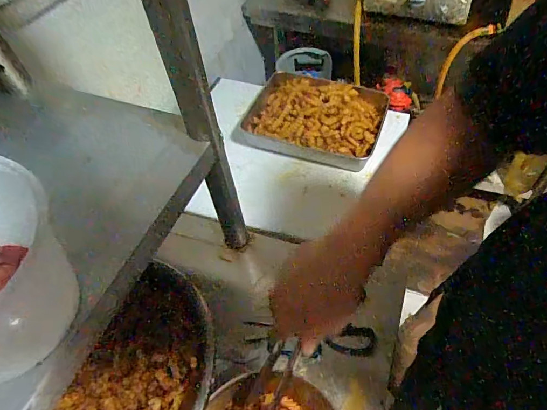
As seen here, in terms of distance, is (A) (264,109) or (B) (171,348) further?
(A) (264,109)

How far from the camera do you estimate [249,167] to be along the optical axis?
85.9 centimetres

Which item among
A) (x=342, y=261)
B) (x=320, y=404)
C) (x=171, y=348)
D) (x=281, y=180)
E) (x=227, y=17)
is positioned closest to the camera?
(x=320, y=404)

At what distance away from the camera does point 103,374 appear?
1.614 feet

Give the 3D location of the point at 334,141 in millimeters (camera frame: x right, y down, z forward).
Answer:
(138, -139, 814)

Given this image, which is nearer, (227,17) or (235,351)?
(235,351)

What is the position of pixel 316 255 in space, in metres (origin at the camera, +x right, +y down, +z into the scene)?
(0.075, 0.084, 0.628)

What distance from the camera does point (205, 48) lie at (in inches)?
45.21

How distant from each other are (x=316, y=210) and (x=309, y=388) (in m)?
0.42

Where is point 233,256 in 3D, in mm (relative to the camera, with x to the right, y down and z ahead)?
(-62, 85, 650)

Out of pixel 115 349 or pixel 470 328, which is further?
pixel 115 349

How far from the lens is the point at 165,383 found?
0.50 m

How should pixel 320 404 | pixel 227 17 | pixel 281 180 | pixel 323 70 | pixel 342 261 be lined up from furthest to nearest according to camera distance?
pixel 323 70, pixel 227 17, pixel 281 180, pixel 342 261, pixel 320 404

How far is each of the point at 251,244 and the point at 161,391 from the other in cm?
24.7

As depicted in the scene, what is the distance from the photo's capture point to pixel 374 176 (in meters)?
0.81

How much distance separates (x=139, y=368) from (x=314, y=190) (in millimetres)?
481

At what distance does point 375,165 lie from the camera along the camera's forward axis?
0.81 m

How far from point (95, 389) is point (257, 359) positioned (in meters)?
0.20

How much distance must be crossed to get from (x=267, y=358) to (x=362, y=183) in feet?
1.43

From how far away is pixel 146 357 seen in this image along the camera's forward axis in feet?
1.66

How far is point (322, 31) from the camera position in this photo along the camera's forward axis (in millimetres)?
1136

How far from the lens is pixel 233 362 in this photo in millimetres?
542

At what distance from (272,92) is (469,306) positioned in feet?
2.29
